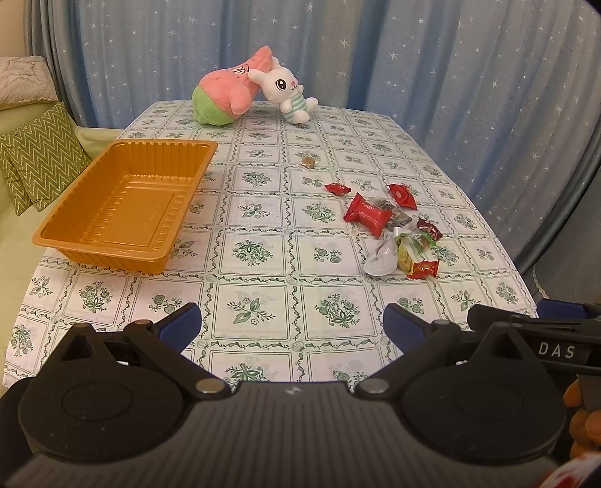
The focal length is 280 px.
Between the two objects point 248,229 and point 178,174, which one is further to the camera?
point 178,174

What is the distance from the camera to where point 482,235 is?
46.4cm

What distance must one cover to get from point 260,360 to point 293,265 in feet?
0.454

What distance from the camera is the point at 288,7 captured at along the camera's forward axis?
27.64 inches

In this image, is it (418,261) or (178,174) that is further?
(178,174)

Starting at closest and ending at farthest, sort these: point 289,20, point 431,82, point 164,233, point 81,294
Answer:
point 81,294 < point 164,233 < point 289,20 < point 431,82

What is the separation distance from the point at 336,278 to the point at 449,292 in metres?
0.174

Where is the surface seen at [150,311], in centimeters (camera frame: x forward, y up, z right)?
(29.0, -8.7, -16.5)

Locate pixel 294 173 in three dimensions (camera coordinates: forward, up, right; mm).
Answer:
(524, 121, 4)

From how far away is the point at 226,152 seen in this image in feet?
1.805

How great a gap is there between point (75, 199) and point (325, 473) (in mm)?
457

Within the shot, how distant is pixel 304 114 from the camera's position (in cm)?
66.0

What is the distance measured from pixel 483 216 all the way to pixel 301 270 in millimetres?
1251

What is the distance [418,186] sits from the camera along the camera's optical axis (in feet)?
1.822

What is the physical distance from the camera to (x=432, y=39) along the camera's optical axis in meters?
0.700

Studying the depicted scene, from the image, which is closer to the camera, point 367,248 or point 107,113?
point 367,248

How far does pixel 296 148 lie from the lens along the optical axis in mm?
595

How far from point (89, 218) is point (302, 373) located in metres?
0.390

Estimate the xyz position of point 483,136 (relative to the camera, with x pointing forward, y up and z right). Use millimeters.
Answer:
(820, 379, 716)

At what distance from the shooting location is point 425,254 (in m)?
0.411

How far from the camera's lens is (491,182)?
1.034m

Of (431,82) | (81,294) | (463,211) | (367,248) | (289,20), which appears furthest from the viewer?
(431,82)

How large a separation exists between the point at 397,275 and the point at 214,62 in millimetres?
984
